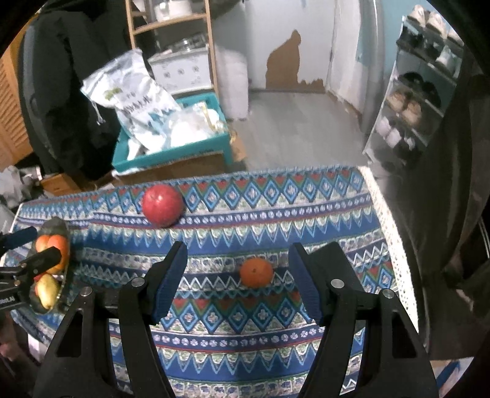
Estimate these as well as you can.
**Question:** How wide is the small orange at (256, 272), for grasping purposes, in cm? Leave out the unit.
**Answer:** 4.8

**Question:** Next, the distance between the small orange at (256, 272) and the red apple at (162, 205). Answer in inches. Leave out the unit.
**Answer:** 6.8

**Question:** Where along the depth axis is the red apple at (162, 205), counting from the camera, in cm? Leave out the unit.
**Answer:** 28.1

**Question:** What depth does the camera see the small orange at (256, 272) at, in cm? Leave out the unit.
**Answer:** 24.0

